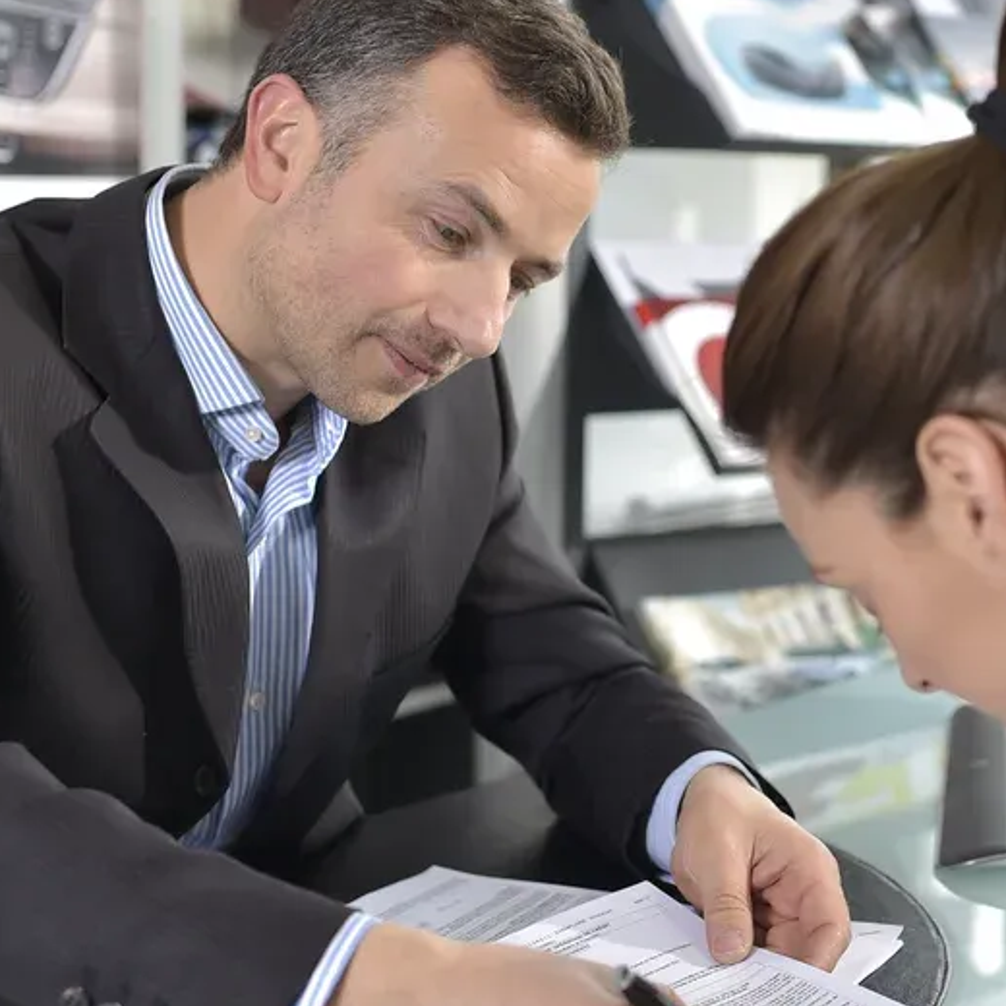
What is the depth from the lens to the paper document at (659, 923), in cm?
127.2
